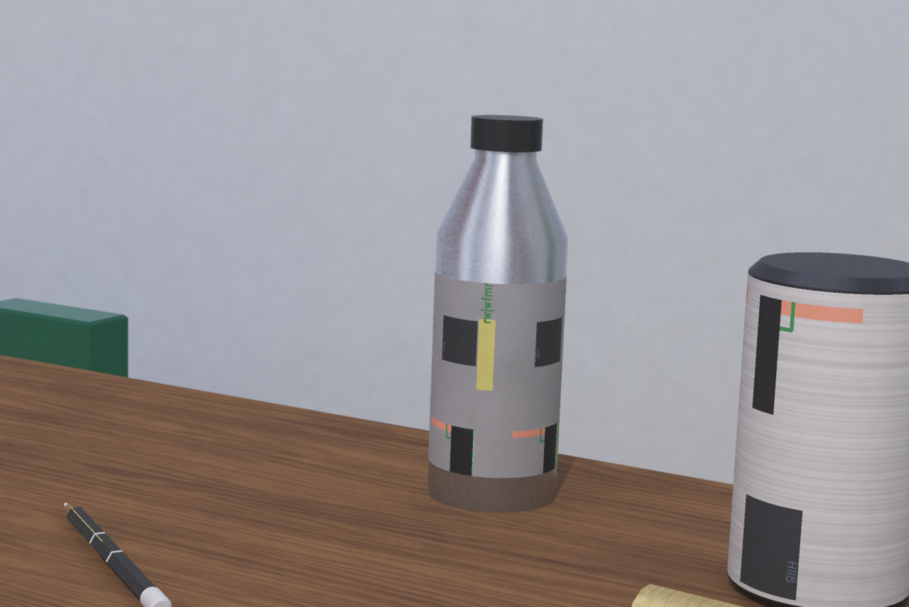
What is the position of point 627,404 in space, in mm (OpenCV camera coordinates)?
(337, 197, 3230)

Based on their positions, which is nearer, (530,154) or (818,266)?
(818,266)

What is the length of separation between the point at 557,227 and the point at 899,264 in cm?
14.9

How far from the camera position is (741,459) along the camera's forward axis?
0.598 metres

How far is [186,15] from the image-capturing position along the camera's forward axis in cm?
314.8

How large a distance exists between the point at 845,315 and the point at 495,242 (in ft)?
0.536

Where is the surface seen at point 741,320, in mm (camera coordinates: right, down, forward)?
(550, 32, 3187)

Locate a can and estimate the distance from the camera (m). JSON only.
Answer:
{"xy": [823, 433], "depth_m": 0.570}

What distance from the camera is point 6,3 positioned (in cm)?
316.5

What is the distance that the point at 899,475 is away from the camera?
0.578 m

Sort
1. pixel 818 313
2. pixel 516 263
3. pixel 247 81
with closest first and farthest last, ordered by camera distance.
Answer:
pixel 818 313 < pixel 516 263 < pixel 247 81

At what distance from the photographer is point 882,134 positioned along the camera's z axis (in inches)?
122.42

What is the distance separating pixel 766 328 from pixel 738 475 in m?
0.058

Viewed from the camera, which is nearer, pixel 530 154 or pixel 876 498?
pixel 876 498

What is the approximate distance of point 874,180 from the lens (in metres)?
3.125

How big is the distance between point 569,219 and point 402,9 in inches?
20.02

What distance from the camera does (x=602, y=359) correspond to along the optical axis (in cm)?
321.7

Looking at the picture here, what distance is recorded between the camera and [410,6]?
3.120 meters
